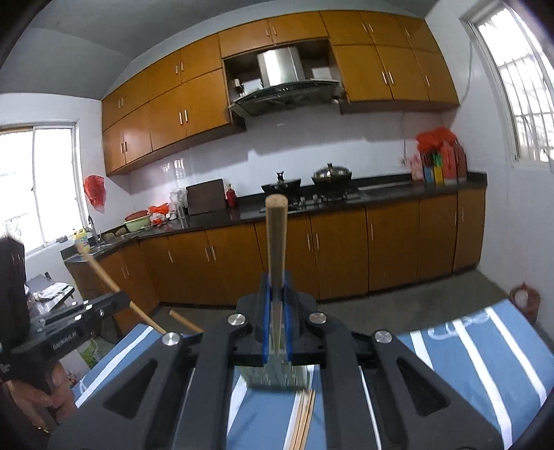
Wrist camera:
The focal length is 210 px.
- The spot at pixel (153, 162) or the spot at pixel (298, 344), farther from camera?
(1) the spot at pixel (298, 344) (2) the spot at pixel (153, 162)
- 2
- How do the spot at pixel (260, 356) and the spot at pixel (237, 122) compare, which is closer to the camera?
(1) the spot at pixel (260, 356) (2) the spot at pixel (237, 122)
- 1
- Determine the distance from the spot at pixel (230, 245) to the spot at pixel (298, 344).
(1) 0.46 m (2) 0.83 m (3) 1.48 m (4) 0.26 m
- 3
- Now find how far the spot at pixel (153, 162) is from the spot at pixel (237, 122).
(1) 1.16 m (2) 2.14 m
- 1
- Give me the depth of the spot at pixel (230, 245).
(1) 2.81 m (2) 1.51 m
- 2
- Estimate the distance that separates the spot at pixel (260, 356) and the spot at pixel (346, 293).
(1) 2.93 m (2) 1.59 m
- 2
- I'd like the distance from the camera to the spot at pixel (346, 293).
(1) 1.49 m (2) 2.24 m (3) 1.00 m
- 1
